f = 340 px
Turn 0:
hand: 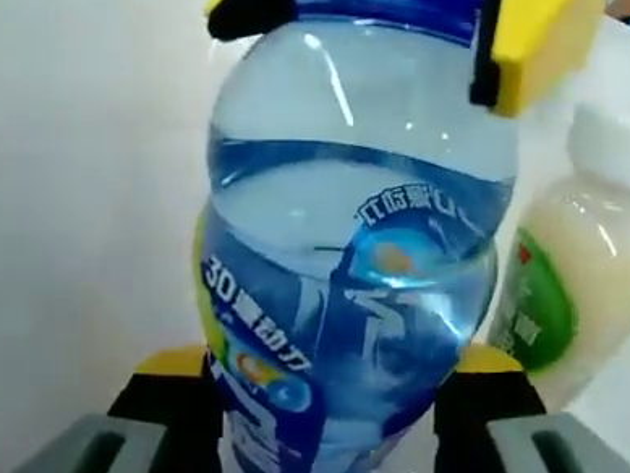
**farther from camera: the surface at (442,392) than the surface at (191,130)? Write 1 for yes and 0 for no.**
0

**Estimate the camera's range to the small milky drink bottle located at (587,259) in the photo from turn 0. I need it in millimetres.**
74

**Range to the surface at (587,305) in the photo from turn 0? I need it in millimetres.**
75

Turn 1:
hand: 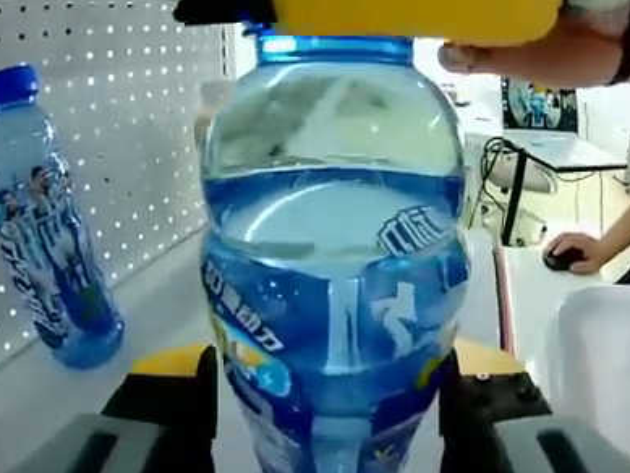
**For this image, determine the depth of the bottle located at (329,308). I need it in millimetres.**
61

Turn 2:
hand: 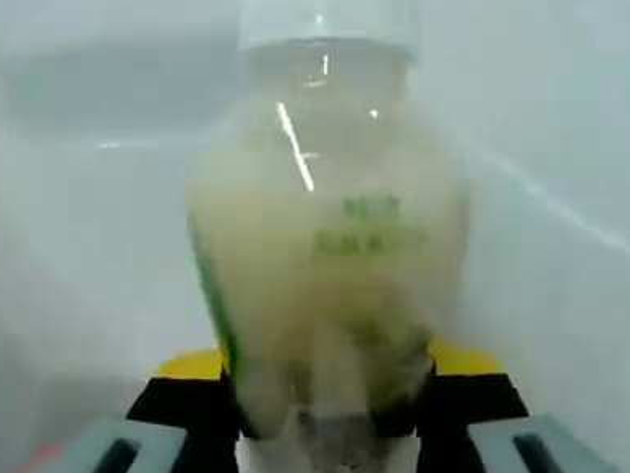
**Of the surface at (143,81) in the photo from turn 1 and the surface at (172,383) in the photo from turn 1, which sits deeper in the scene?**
surface at (143,81) in the photo from turn 1

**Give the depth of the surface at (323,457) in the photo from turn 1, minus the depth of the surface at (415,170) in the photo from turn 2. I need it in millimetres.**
21

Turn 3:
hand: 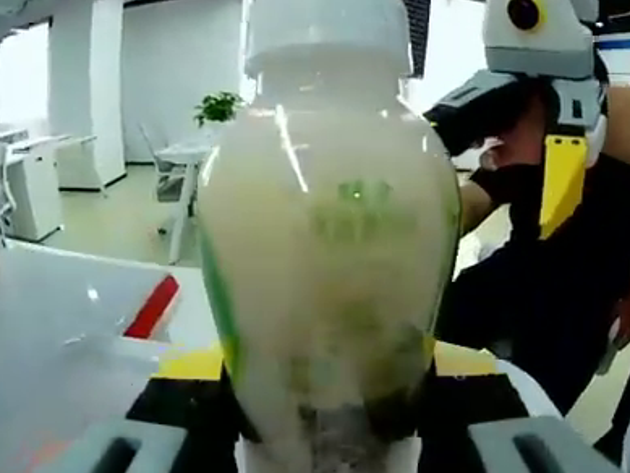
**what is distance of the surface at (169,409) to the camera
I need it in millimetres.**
71

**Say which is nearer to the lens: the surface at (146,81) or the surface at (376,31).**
surface at (376,31)

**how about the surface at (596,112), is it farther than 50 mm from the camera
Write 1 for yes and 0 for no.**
1

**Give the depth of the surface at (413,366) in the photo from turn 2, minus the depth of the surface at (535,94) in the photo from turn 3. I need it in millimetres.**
-118

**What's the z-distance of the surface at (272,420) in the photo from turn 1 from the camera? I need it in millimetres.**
77

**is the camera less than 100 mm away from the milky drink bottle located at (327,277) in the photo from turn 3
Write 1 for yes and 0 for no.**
1

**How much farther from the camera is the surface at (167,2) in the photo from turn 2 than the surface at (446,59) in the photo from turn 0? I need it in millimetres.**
27

